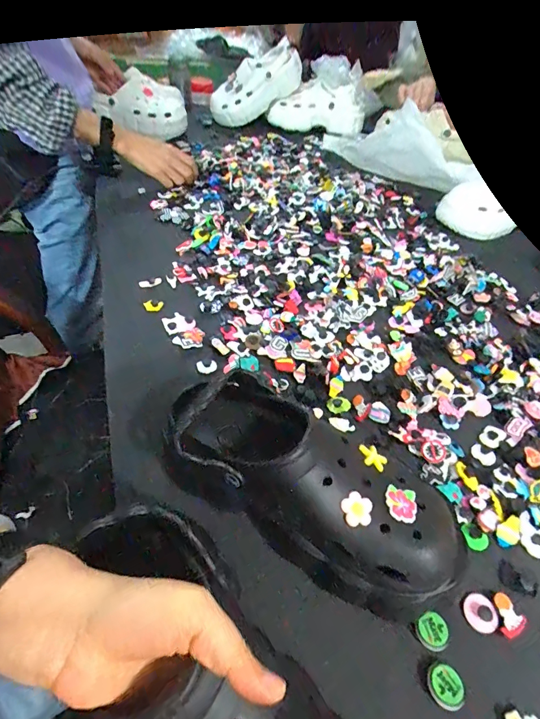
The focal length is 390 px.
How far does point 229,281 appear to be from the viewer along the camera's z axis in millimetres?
593

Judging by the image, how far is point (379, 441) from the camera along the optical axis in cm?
42.0

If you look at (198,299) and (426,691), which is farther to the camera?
(198,299)

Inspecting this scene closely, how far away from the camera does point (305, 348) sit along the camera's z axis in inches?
20.03

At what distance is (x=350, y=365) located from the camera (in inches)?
19.64

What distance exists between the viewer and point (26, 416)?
84.2 centimetres

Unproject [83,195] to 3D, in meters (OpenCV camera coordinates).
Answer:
(-0.398, -0.351, 0.831)

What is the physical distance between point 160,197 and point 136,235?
91 millimetres

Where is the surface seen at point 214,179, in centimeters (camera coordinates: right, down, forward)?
(-12.0, -38.9, 83.8)

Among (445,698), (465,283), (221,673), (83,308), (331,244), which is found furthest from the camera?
(83,308)

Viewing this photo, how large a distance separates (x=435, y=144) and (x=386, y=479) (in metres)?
0.70

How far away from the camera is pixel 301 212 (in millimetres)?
755

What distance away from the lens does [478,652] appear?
0.30 metres

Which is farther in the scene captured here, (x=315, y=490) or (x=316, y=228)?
(x=316, y=228)

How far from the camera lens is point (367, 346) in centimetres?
52.2

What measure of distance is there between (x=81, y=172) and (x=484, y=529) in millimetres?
891

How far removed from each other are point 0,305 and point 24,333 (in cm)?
11.0

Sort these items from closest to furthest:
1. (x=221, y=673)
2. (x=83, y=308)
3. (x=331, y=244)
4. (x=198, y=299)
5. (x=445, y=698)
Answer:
(x=221, y=673)
(x=445, y=698)
(x=198, y=299)
(x=331, y=244)
(x=83, y=308)

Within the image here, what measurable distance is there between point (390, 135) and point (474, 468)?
66.7cm

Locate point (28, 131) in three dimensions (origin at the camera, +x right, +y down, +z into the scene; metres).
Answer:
(-0.402, -0.380, 0.648)

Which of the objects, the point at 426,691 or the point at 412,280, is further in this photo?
the point at 412,280

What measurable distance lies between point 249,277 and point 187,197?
0.959 ft

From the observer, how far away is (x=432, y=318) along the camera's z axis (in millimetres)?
569
